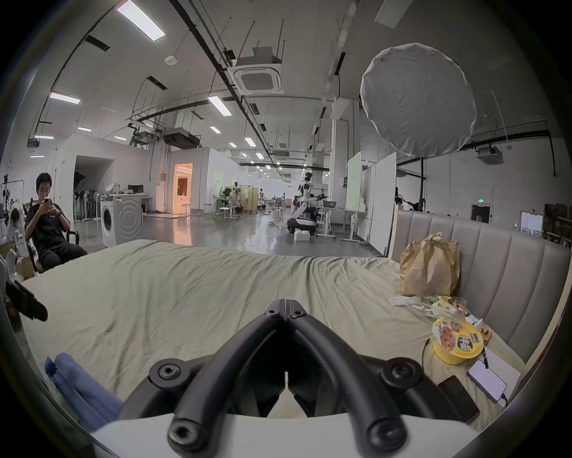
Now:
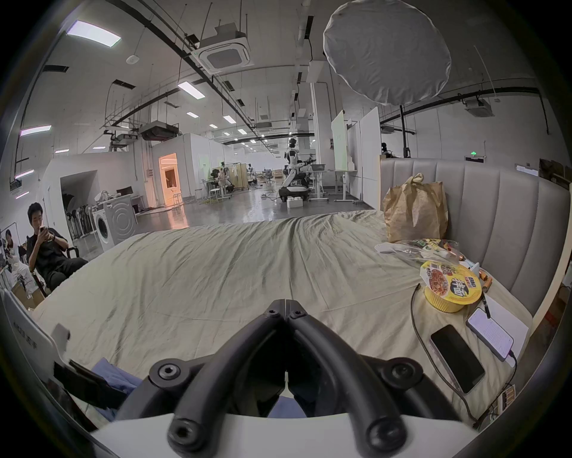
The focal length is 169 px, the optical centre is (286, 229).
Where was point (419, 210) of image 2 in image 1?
[434, 267]
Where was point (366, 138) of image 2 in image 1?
[380, 181]
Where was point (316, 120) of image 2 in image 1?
[333, 156]
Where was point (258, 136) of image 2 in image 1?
[274, 162]
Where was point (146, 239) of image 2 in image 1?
[152, 248]
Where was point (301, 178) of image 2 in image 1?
[310, 211]
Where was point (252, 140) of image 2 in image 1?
[267, 166]
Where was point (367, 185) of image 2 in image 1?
[375, 227]
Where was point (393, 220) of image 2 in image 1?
[409, 274]
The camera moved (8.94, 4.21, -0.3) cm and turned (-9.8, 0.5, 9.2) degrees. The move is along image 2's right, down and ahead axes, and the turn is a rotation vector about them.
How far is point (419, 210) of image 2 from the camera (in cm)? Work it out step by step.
Match in image 1: (434, 267)
Lens distortion: too large to triangulate
Depth by eye: about 50.3 cm
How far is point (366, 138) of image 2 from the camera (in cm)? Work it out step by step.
Match in image 1: (380, 181)
Lens distortion: too large to triangulate
Depth by eye: about 262.1 cm
